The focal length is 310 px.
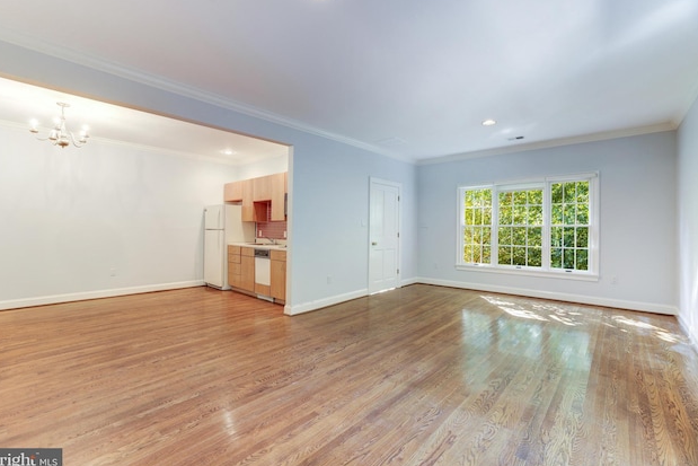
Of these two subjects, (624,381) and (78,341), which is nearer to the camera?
(624,381)

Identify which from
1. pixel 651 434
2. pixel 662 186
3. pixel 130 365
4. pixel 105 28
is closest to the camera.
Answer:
pixel 651 434

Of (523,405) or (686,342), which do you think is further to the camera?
(686,342)

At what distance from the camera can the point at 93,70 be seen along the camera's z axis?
2.74 metres

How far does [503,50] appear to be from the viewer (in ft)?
8.56

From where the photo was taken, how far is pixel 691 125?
11.8ft

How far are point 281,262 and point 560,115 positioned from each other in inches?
174

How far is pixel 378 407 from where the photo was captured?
2.14 meters

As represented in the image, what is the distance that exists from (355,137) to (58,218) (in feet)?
16.2

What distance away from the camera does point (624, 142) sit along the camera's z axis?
479 cm

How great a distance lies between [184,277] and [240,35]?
528 centimetres

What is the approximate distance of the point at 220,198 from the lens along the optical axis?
22.8 feet

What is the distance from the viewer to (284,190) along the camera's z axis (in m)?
5.38

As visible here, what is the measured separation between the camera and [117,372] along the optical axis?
258cm

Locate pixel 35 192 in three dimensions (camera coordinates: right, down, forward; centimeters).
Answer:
(-480, -62, 472)

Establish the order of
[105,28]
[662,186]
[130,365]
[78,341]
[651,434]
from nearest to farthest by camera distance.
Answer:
[651,434]
[105,28]
[130,365]
[78,341]
[662,186]

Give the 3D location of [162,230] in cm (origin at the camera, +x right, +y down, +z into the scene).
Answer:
(-364, -5, 605)

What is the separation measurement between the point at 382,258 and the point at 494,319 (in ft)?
7.71

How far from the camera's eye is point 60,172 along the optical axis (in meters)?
4.93

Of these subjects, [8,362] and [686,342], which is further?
[686,342]

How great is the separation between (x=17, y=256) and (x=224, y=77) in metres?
4.40

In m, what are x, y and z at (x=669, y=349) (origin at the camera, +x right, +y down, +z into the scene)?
(3.27, 1.19, 3.24)

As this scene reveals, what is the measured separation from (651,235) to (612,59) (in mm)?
3163
